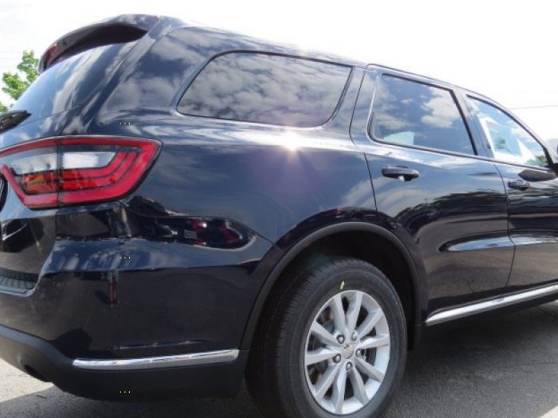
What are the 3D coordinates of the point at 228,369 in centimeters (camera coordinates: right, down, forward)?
(-18, 58, 181)

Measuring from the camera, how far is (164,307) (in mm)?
1688

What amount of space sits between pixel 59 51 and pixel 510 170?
8.76 ft

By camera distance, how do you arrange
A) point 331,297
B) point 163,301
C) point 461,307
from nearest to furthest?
point 163,301 < point 331,297 < point 461,307

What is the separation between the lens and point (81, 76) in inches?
77.3

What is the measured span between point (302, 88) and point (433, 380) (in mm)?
1819

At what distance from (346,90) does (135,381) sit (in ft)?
5.27

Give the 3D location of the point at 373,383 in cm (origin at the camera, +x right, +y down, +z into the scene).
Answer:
(42, 78, 218)

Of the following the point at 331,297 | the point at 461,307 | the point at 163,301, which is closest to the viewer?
the point at 163,301

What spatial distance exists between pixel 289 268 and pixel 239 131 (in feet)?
1.92

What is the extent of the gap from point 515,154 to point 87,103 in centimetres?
281

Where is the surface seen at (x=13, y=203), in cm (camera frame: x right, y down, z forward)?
(-102, -2, 196)

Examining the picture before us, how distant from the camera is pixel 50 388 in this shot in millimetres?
2917

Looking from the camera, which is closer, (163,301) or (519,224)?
(163,301)

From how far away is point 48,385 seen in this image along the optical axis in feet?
9.87

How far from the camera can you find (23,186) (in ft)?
6.20

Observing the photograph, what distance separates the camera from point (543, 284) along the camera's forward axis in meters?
3.31

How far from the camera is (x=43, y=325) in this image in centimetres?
172

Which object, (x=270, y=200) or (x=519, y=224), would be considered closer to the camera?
(x=270, y=200)

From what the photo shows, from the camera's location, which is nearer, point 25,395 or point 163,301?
point 163,301

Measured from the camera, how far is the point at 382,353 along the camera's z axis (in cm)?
222

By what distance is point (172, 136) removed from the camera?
5.83ft

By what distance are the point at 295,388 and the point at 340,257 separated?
1.89ft
